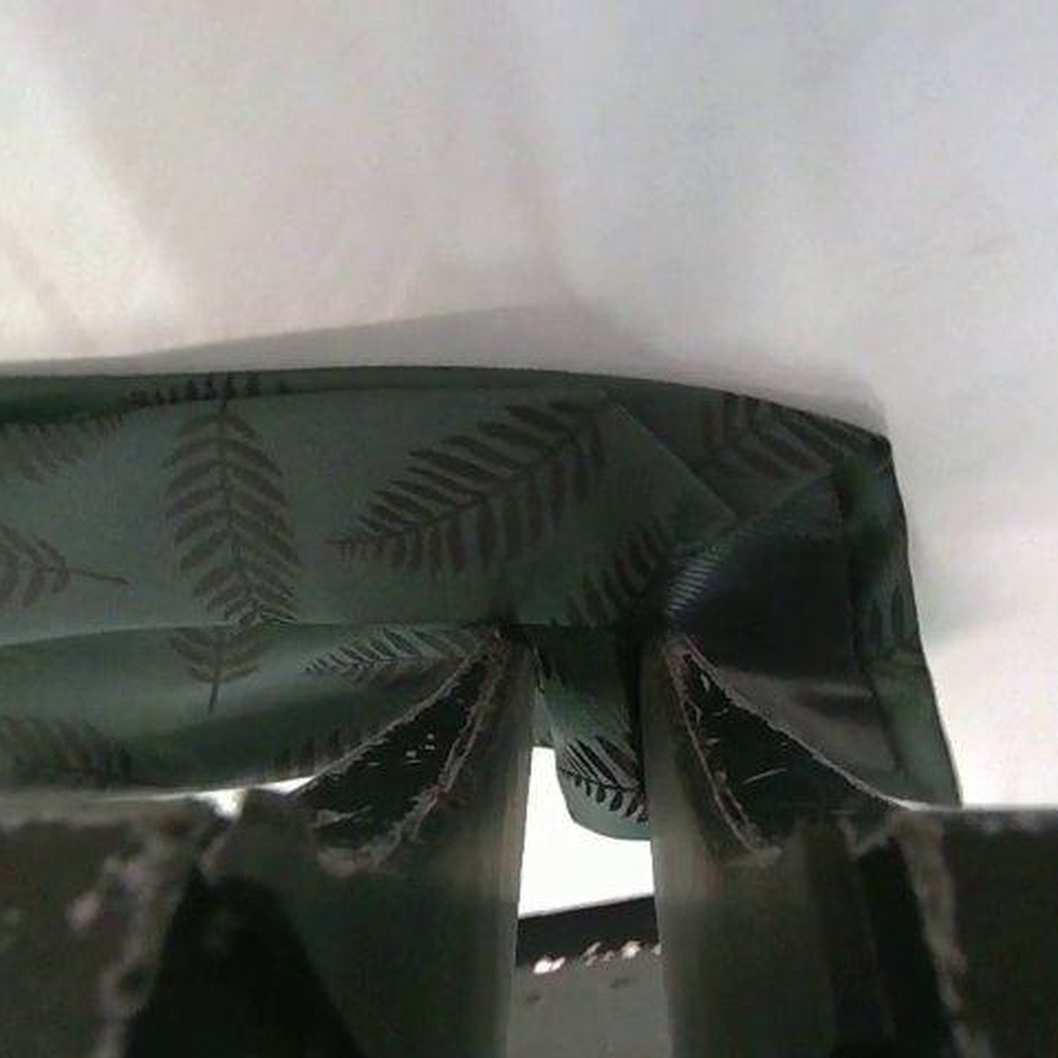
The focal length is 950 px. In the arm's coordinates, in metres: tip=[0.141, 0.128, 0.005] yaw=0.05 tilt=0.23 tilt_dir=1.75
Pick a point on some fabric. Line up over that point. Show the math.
Fabric: pixel (18, 583)
Going straight down, the gripper lands at: (583, 644)
Offset right in the picture ≈ -0.081 m
Offset up in the picture ≈ 0.016 m
Picture right, in the arm's axes = (cos(yaw), sin(yaw)) = (cos(0.05), sin(0.05)) = (0.999, 0.050)
Picture up, in the arm's axes = (-sin(yaw), cos(yaw)) = (-0.050, 0.999)
Move = offset right * picture right + offset up * picture up = -0.081 * (0.999, 0.050) + 0.016 * (-0.050, 0.999) = (-0.082, 0.012) m
Goal = tip + move = (0.141, 0.128) + (-0.082, 0.012) = (0.059, 0.140) m
Distance to move = sqrt((-0.082)^2 + 0.012^2) = 0.083 m
Lined up before the move (within 0.02 m)? 0.083 >= 0.02, so no
